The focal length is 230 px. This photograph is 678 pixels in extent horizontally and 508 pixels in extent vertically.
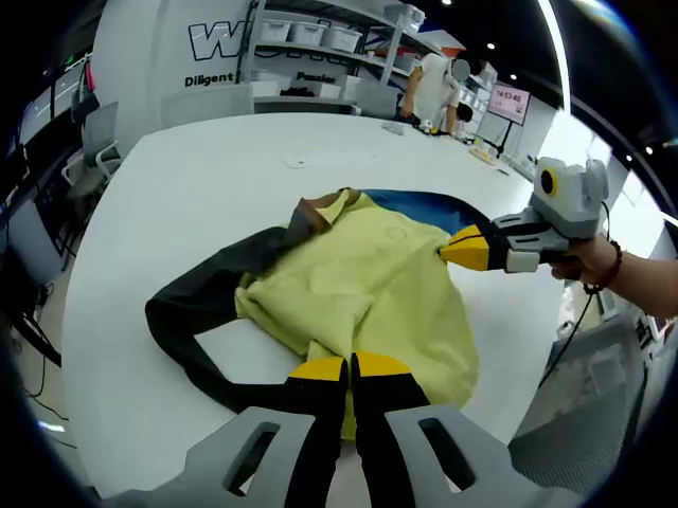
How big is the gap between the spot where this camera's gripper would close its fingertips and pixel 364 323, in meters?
0.04

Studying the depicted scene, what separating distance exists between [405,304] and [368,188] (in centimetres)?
30.4

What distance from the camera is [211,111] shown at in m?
0.72

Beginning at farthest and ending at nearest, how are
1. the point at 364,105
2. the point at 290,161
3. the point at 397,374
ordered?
the point at 364,105
the point at 290,161
the point at 397,374

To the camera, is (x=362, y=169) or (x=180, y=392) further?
(x=362, y=169)

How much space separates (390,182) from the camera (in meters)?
0.47

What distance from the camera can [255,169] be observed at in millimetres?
401

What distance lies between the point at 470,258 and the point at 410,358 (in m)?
0.11

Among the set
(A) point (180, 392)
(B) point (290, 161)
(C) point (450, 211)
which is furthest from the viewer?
(B) point (290, 161)

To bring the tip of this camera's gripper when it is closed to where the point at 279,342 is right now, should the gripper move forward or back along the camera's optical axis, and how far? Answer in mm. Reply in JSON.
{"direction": "forward", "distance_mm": 61}

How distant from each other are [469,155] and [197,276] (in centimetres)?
138.5

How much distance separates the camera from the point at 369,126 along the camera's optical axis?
0.89 meters

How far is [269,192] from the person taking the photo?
0.35 m

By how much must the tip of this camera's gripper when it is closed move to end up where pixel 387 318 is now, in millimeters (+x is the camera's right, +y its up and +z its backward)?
(35, 2, -39)

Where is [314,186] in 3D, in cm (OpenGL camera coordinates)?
(-5.4, 12.0, -38.9)

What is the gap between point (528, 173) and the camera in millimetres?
2374

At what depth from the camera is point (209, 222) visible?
0.27m

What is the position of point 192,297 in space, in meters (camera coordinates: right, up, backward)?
(-0.139, -0.040, -0.169)

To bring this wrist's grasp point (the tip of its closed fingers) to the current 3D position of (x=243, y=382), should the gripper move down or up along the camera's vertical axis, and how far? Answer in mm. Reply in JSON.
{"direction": "down", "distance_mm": 57}

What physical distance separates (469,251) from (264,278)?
0.663 ft

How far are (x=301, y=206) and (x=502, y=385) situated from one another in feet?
1.09

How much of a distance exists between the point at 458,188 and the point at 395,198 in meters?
0.29

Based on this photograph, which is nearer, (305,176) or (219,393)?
(219,393)

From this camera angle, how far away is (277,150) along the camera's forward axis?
1.608ft

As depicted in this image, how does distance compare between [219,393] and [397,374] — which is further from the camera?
[219,393]

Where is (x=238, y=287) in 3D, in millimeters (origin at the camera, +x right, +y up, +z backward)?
(-102, -32, -200)

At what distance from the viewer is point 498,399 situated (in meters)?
0.17
